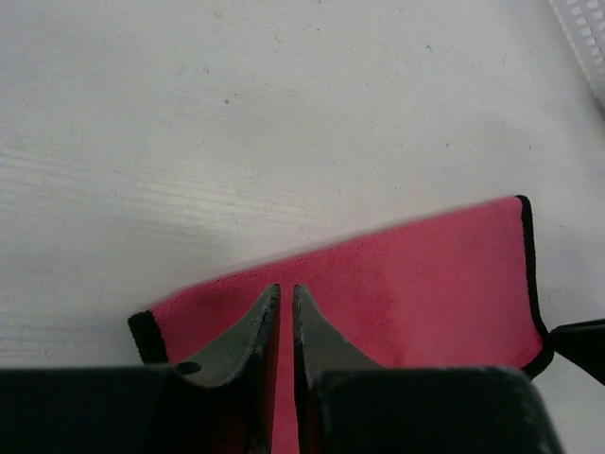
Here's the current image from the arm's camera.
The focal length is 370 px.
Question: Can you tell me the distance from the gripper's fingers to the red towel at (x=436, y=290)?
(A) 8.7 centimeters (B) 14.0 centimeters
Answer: B

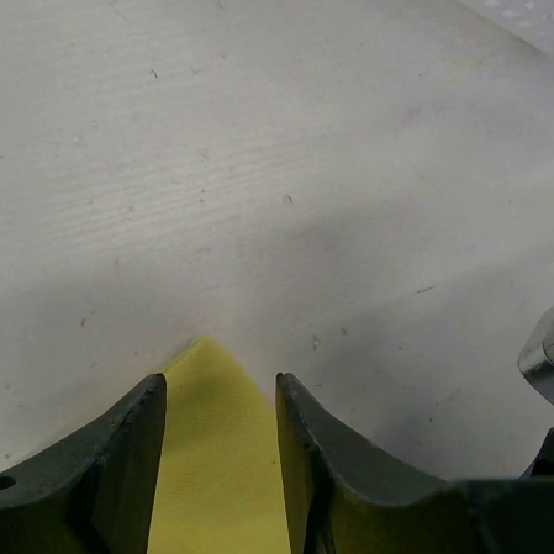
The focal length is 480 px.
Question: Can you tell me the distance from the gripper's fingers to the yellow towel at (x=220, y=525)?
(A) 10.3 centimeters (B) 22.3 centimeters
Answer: A

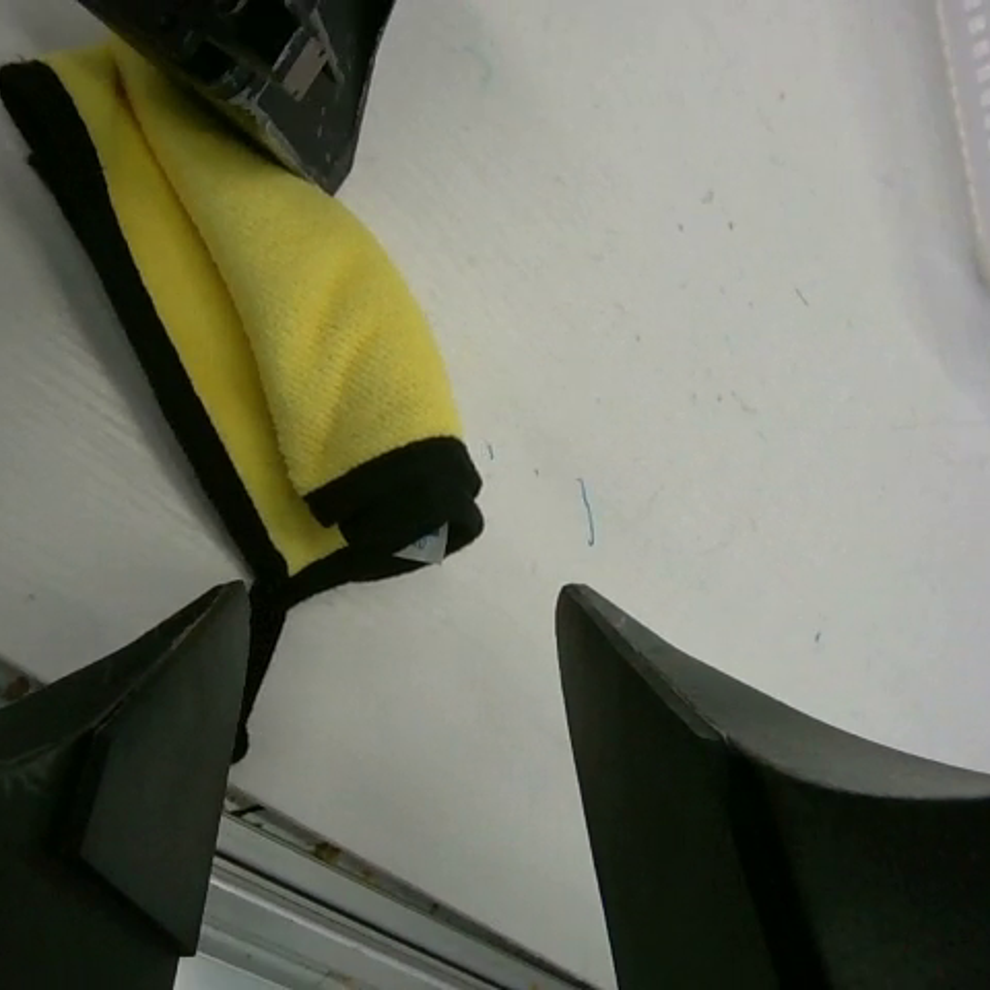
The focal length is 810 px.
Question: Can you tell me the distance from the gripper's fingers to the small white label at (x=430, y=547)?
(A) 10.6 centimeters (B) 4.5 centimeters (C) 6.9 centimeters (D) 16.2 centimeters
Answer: C

